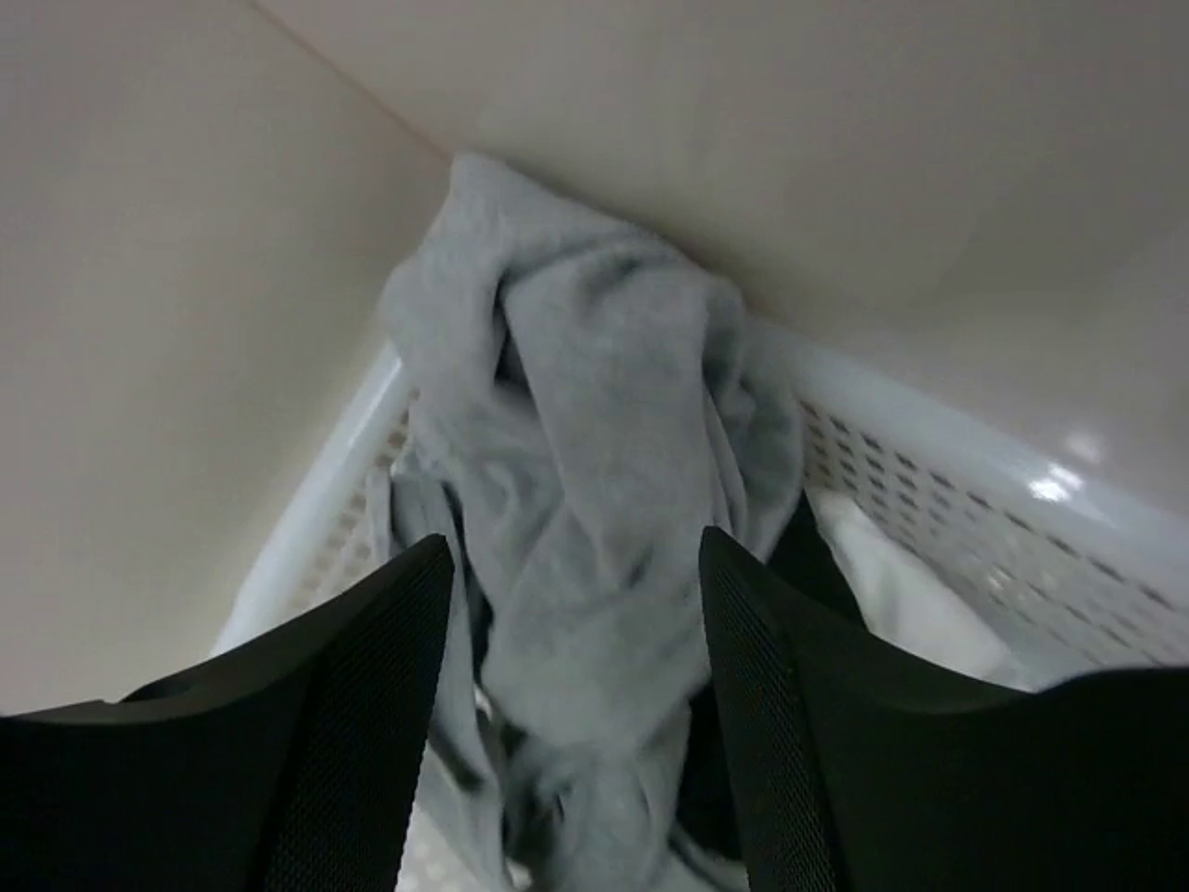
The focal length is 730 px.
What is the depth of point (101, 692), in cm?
28.0
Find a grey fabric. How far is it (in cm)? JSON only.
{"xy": [591, 419], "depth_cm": 18.1}
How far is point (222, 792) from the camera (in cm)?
6.1
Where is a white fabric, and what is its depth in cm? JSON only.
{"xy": [905, 604], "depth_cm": 23.9}
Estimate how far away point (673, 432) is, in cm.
18.3
